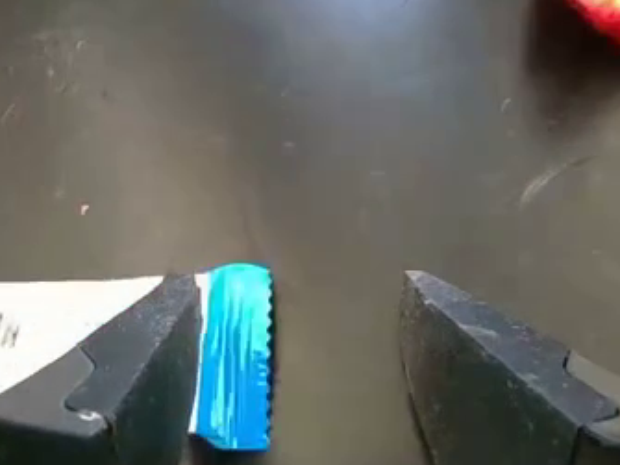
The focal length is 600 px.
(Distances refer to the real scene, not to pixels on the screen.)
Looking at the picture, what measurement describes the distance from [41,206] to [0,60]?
0.191 ft

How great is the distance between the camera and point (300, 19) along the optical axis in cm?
15.6

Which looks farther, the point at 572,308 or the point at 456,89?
the point at 456,89

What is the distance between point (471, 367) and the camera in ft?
0.26

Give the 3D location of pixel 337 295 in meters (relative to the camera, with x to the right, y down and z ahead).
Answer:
(0.005, 0.012, 0.119)

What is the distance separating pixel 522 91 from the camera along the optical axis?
137mm

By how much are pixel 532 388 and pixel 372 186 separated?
6.8 cm

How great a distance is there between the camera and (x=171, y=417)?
0.274 feet

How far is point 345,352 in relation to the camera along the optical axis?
0.372 feet

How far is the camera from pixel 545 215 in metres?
0.12

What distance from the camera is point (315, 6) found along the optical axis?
0.16 metres

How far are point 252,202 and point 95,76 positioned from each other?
0.06 metres

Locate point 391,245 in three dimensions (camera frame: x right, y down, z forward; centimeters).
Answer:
(1.6, 0.2, 12.3)

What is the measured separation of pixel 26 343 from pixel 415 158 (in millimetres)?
89

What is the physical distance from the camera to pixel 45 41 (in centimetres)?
16.4

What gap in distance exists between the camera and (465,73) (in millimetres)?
142

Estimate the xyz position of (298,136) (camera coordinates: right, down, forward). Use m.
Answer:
(-0.003, -0.022, 0.138)

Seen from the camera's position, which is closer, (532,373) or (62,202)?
(532,373)

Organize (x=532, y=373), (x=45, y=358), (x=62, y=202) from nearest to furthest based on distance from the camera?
(x=532, y=373) < (x=45, y=358) < (x=62, y=202)

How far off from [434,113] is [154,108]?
0.221 feet

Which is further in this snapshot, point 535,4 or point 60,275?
point 535,4

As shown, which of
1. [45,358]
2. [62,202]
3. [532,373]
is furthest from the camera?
[62,202]

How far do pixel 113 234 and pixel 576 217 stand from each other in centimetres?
9.5
